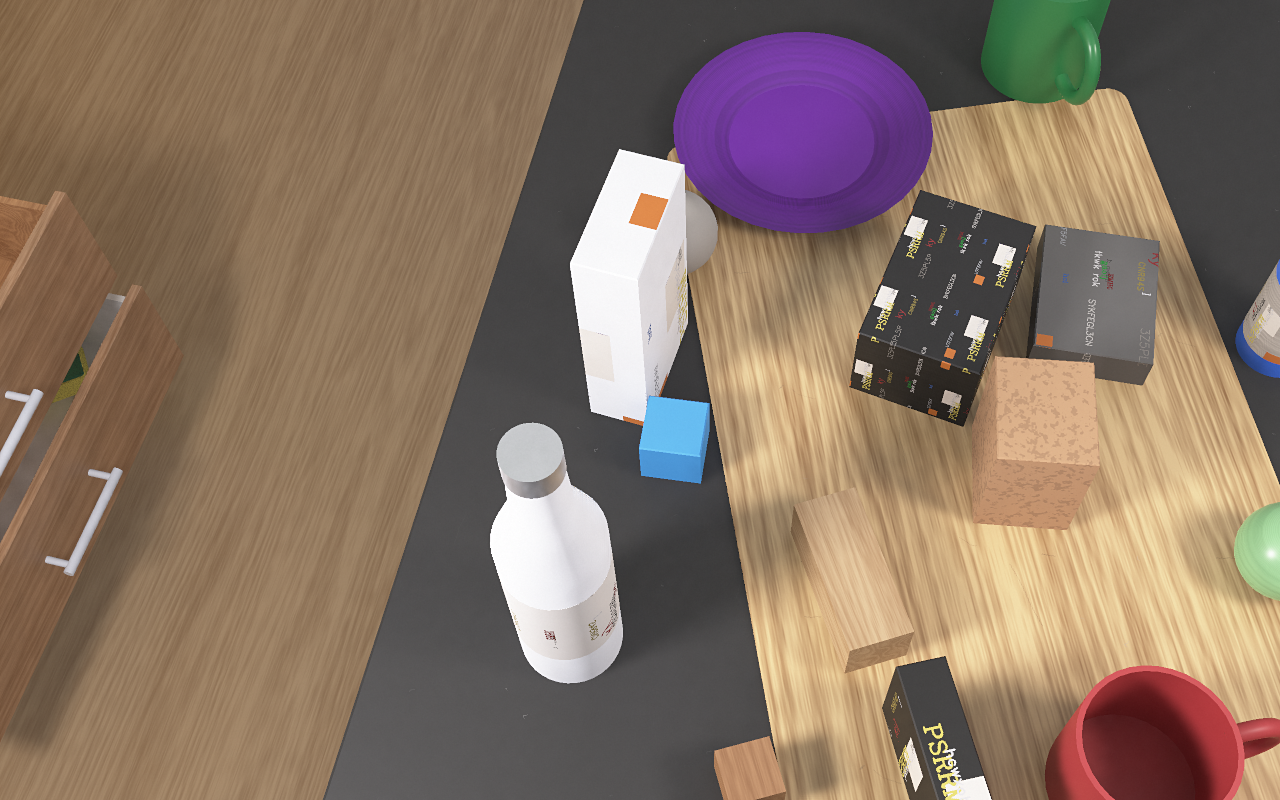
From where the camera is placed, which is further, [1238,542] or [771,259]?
[771,259]

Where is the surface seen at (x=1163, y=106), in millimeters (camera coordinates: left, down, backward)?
(-370, -207, -1027)

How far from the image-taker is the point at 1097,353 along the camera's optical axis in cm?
89.6

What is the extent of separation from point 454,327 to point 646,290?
4.016 feet

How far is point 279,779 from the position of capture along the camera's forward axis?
5.568ft

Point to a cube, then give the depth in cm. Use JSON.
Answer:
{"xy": [674, 439], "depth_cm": 86.9}

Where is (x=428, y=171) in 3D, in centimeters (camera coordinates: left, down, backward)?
(31.0, -33.5, -213.2)

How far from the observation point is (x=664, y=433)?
2.859ft

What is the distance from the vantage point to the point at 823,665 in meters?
0.833

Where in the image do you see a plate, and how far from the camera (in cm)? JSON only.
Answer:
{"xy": [803, 132], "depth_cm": 102.1}

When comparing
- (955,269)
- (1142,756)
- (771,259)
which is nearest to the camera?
(1142,756)

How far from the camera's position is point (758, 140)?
101.9 centimetres

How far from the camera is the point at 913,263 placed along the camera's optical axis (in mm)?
888

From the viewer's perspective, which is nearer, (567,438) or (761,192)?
(567,438)

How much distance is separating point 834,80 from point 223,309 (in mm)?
1227

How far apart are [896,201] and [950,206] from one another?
2.69 inches

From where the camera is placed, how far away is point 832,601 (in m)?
0.812

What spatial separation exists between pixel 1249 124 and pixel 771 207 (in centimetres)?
34.5

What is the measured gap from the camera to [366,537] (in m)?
1.846
